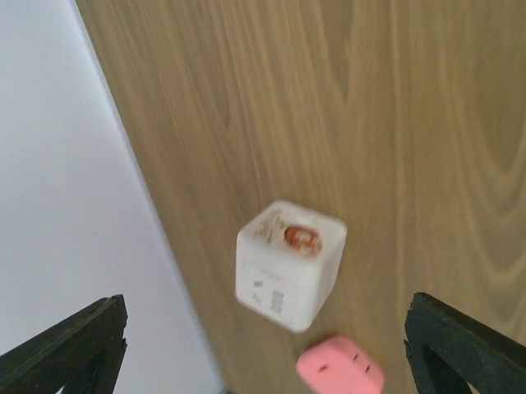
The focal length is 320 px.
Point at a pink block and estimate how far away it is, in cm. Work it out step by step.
Position in the image: (339, 373)
Edges: (297, 364), (376, 364)
Apparent size = 376 - 297 = 79 px
Physical size: about 7.0 cm
Depth = focal length * physical size / apparent size = 320 * 7.0 / 79 = 28.4 cm
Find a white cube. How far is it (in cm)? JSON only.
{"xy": [289, 263], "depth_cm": 18.5}
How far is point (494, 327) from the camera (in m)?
0.194
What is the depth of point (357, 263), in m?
0.227
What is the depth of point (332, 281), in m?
0.225
